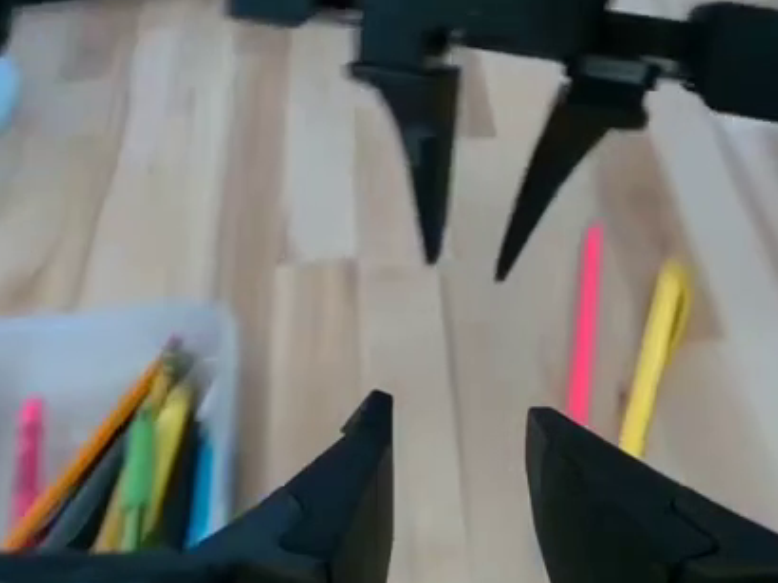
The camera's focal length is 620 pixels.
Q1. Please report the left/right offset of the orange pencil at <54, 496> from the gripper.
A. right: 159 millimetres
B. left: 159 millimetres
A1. B. left: 159 millimetres

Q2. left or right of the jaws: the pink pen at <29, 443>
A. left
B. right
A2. A. left

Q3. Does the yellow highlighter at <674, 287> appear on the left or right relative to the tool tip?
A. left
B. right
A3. B. right

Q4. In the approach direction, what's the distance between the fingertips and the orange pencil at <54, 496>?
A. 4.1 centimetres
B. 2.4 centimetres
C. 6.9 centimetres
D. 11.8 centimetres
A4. D. 11.8 centimetres

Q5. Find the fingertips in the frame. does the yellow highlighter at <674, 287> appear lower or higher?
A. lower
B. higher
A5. B. higher

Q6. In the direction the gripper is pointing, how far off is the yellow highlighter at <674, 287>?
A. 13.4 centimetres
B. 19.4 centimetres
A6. B. 19.4 centimetres

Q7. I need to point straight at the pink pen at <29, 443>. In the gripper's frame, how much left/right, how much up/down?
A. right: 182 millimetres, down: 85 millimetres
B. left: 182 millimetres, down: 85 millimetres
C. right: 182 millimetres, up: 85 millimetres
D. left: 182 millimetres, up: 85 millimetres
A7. B. left: 182 millimetres, down: 85 millimetres

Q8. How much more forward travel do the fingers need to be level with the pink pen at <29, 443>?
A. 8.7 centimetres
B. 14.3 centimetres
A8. B. 14.3 centimetres

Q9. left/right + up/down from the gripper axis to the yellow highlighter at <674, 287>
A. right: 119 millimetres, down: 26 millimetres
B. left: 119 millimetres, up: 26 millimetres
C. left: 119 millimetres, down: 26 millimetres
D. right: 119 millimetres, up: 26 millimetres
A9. A. right: 119 millimetres, down: 26 millimetres

